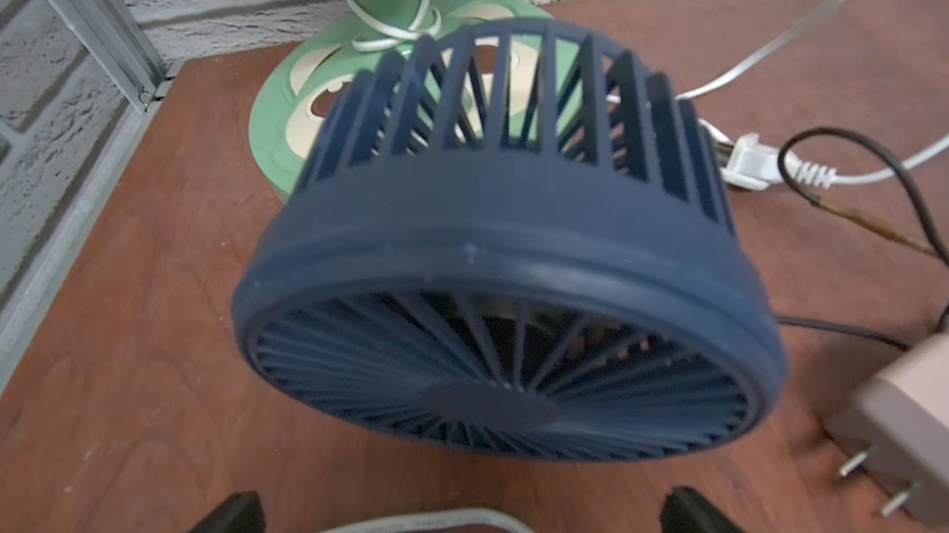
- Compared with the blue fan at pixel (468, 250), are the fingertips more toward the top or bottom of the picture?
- Bottom.
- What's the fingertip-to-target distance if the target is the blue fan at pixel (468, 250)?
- 6.2 centimeters.
